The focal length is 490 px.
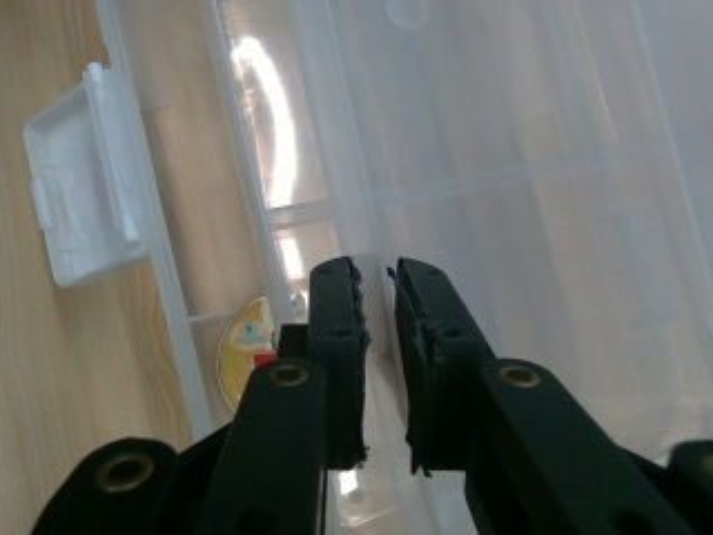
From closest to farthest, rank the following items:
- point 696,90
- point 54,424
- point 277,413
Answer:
1. point 277,413
2. point 696,90
3. point 54,424

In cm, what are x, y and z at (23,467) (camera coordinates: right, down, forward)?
(-15.3, 9.2, 21.3)

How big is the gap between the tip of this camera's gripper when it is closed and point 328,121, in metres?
0.08

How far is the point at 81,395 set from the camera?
225mm

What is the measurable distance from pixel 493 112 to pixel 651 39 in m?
0.08

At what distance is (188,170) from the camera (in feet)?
0.84

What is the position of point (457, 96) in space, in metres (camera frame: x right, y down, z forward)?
(0.037, -0.063, 0.180)

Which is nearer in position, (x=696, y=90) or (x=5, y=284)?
(x=696, y=90)

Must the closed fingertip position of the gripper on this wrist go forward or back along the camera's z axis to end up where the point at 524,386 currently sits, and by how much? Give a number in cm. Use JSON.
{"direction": "back", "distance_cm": 4.1}

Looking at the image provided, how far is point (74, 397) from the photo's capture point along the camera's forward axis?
0.736 feet

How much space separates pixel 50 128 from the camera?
0.18 m

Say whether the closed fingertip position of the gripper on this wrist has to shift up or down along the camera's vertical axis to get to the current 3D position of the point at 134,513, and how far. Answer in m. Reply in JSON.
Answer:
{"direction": "down", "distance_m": 0.020}

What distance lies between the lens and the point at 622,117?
0.19m

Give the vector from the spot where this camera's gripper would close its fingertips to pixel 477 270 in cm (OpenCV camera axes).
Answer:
(3.8, -0.5, 5.4)

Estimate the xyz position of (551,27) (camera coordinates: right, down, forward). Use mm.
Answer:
(77, -95, 194)

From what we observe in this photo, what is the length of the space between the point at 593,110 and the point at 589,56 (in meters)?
0.02

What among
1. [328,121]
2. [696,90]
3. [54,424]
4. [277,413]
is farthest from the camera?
[54,424]

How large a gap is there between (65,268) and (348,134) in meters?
0.12

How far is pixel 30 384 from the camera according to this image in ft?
0.72

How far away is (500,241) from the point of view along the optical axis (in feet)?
0.56

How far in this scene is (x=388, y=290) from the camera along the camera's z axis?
135 mm

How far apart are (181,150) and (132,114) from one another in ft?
0.33

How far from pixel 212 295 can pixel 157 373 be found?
0.156 feet

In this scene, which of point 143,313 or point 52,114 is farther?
point 143,313

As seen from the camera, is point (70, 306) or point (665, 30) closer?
point (665, 30)

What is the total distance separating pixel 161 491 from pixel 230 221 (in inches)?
8.58

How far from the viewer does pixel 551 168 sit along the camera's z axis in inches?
7.12
